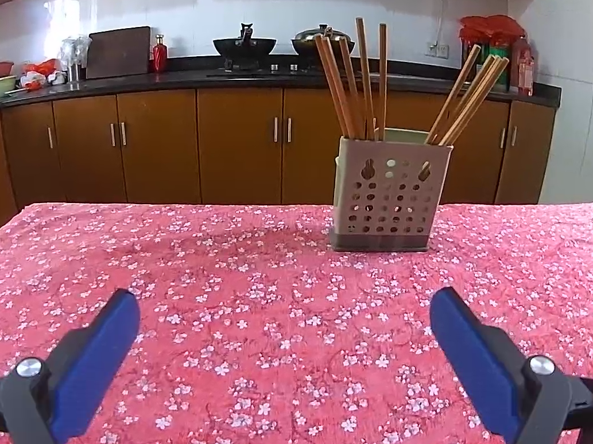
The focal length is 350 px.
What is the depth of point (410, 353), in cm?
27.2
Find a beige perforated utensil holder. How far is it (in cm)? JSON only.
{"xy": [391, 182], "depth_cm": 40.1}
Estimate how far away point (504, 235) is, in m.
0.48
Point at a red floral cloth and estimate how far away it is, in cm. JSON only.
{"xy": [286, 409], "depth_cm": 22.2}
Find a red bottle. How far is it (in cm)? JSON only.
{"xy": [159, 55], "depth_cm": 183.4}
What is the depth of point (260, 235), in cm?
46.5
